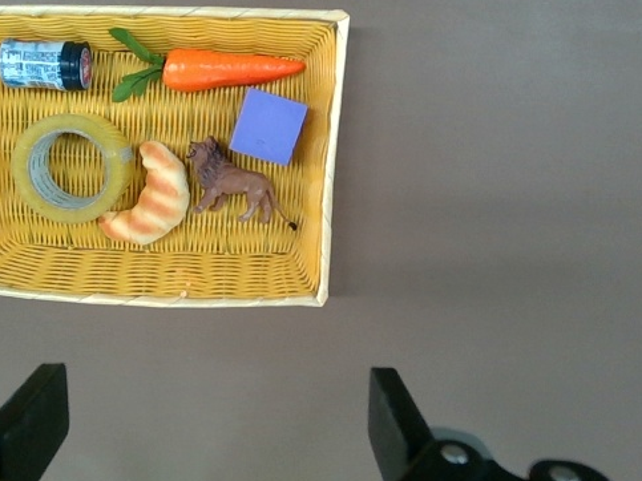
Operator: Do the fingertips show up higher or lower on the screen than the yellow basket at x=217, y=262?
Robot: lower
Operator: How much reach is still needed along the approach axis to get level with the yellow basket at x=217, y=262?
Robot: 40.3 centimeters
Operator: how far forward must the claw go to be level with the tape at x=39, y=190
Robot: 36.6 centimeters
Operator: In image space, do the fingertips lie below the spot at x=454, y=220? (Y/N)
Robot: Y
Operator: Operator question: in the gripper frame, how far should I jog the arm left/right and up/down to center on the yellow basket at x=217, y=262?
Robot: 3.0 centimeters to the left, 6.5 centimeters down
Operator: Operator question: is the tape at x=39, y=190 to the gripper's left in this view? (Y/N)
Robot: Y
